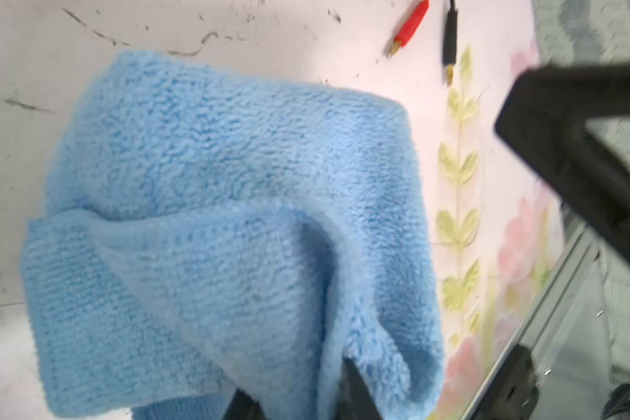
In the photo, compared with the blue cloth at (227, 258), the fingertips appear lower.
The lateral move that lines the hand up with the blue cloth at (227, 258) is 1.6 cm to the left.
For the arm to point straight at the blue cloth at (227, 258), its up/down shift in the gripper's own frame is 4.1 cm up.
